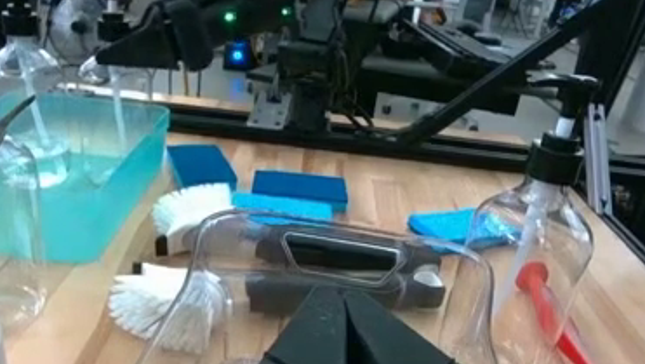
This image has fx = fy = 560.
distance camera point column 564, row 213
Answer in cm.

35.7 cm

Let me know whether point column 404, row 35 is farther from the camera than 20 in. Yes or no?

yes

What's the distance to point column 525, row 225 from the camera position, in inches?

13.9 in

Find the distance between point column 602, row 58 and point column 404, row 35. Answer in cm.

39.0 cm

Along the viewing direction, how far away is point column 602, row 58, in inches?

28.8 in

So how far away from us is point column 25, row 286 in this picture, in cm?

43.4 cm

